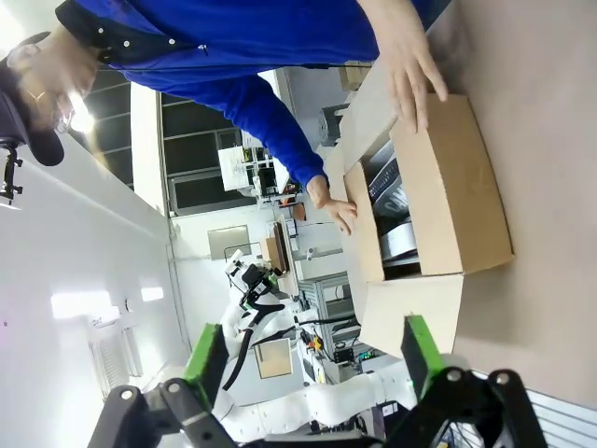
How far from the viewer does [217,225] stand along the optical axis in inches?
208.90

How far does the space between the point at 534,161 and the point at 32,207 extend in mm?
2802

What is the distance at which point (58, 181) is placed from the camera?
2376 millimetres

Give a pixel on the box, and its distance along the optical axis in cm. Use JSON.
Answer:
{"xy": [447, 200], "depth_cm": 39.0}

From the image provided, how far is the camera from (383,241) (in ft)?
2.153

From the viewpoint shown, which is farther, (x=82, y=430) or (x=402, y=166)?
(x=82, y=430)

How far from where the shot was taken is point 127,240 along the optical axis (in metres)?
3.637

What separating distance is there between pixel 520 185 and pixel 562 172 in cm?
7.5

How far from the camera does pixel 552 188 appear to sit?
0.325 m

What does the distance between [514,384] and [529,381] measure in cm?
44.0

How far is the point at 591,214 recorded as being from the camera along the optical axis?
10.67 inches

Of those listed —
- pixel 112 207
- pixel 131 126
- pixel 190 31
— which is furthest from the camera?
pixel 131 126

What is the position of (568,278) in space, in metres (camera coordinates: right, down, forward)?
(0.325, 0.058, 0.314)

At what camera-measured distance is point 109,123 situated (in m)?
4.601

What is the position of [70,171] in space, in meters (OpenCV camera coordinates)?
(-2.102, -0.547, 2.584)

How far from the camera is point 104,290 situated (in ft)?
9.392

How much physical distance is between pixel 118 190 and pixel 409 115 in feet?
12.928

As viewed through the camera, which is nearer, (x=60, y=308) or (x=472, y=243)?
(x=472, y=243)
